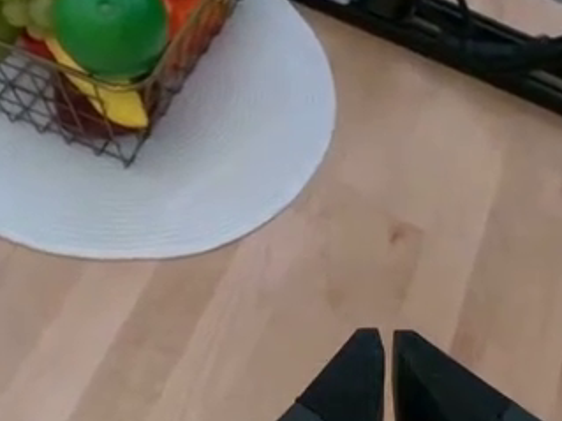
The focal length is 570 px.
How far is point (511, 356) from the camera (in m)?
0.461
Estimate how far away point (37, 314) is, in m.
0.406
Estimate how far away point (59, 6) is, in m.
0.337
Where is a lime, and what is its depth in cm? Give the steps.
Position in the image: (110, 9)
Opposite edges: (53, 19), (168, 19)
Span in the image = 168 - 53 = 115 px
Actual span: about 6.6 cm
Distance = focal length * actual span / span in the image = 570 * 6.6 / 115 = 32.7 cm
